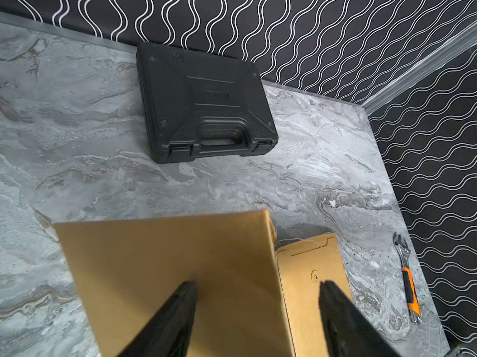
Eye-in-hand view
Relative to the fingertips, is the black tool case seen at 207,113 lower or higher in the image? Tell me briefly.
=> The black tool case seen at 207,113 is higher in the image.
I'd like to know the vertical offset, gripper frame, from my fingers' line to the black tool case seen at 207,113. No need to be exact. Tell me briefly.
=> You need 2 centimeters up.
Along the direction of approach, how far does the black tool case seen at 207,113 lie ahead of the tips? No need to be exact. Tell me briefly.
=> About 30 centimeters, forward only.
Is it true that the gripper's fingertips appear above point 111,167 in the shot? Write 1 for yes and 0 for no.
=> 0.
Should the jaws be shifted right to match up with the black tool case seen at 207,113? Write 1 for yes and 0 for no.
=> 0
